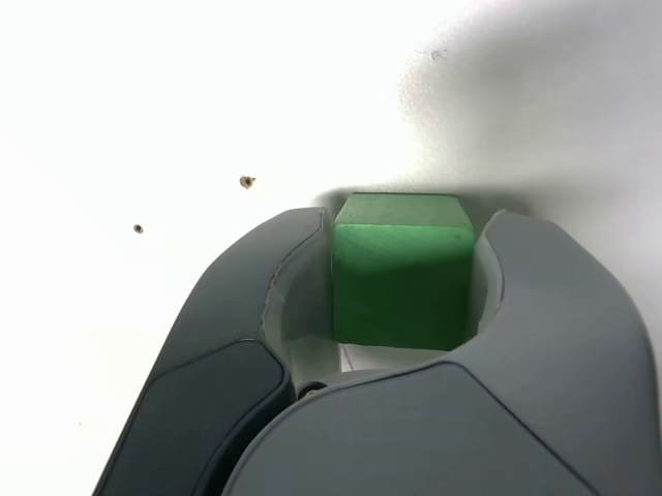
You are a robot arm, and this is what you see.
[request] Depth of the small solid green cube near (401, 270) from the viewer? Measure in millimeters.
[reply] about 109 millimeters
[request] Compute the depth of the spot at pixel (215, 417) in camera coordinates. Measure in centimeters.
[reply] about 6.2 centimeters
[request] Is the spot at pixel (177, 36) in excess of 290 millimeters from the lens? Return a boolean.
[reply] false
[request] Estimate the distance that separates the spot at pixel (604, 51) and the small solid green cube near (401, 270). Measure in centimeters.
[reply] about 9.7 centimeters
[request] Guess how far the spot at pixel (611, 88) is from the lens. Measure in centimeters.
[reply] about 12.9 centimeters
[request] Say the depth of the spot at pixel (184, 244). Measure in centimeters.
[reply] about 17.9 centimeters
